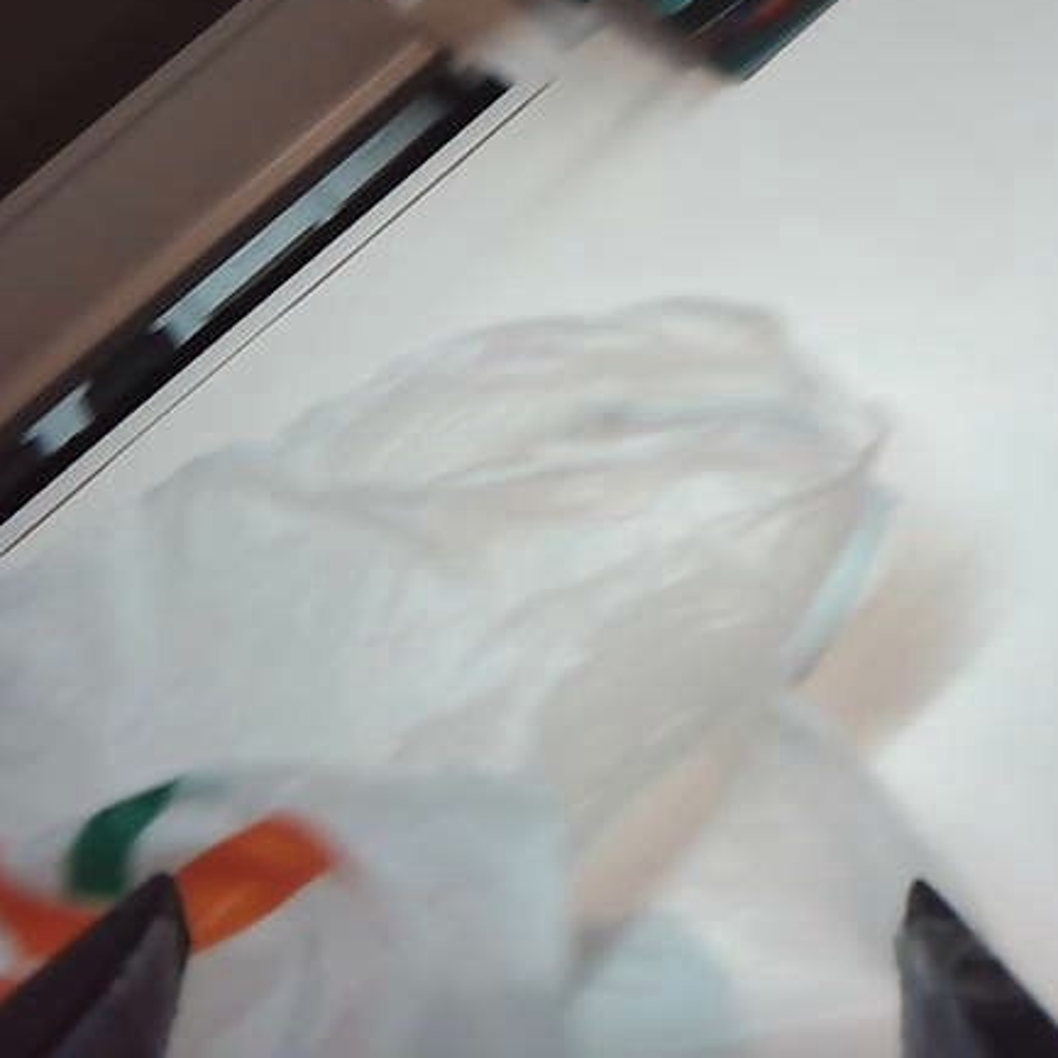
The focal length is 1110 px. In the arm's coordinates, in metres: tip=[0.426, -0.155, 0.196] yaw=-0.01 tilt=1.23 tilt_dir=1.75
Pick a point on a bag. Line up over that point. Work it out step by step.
Bag: pixel (550, 548)
Going straight down, the gripper lands: below the picture
Gap right in the picture ≈ -0.080 m
Gap up in the picture ≈ 0.139 m
Picture right, in the arm's axes = (cos(yaw), sin(yaw)) = (cos(-0.01), sin(-0.01)) = (1.000, -0.010)
Picture up, in the arm's axes = (-sin(yaw), cos(yaw)) = (0.010, 1.000)
Move = gap right × picture right + gap up × picture up = -0.080 × (1.000, -0.010) + 0.139 × (0.010, 1.000) = (-0.079, 0.140) m
Target = tip + move = (0.426, -0.155) + (-0.079, 0.140) = (0.347, -0.015) m
Length of the move = √((-0.079)² + 0.140²) = 0.161 m
Lined up before moving (within 0.02 m)? 0.161 ≥ 0.02, so no
